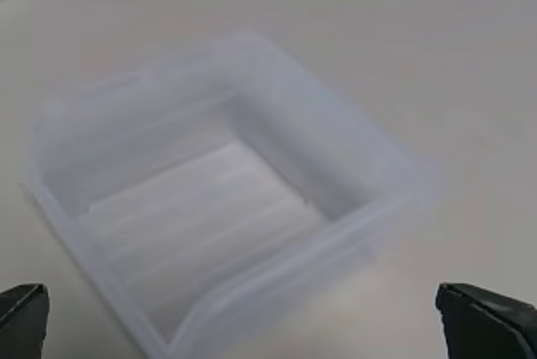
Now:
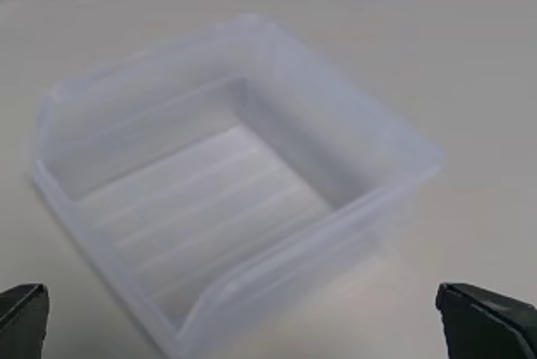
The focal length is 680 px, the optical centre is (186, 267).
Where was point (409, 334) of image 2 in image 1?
[402, 346]
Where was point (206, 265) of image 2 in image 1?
[201, 276]
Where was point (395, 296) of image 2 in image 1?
[388, 308]
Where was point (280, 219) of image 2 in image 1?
[274, 231]
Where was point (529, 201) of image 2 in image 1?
[520, 215]
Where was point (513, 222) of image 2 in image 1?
[505, 236]
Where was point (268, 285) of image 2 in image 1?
[262, 297]
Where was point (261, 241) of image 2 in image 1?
[255, 253]
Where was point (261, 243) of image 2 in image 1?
[255, 255]
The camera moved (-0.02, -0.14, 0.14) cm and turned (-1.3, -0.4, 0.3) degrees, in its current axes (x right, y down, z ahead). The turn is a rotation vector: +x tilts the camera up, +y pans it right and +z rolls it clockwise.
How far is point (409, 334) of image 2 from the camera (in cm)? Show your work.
In image 1: (402, 346)
Lens distortion: small
With the camera's turn undone = (402, 346) rotated by (1.3, 0.4, -0.3) degrees = (407, 329)
Shift in y = 329 - 334 = -5 px, too small to triangulate
Depth by eye ~ 24.8 cm
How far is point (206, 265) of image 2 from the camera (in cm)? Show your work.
In image 1: (201, 276)
Lens distortion: small
With the camera's turn undone = (201, 276) rotated by (1.3, 0.4, -0.3) degrees = (206, 260)
Shift in y = 260 - 265 = -5 px, too small to triangulate
Depth by eye ~ 26.3 cm
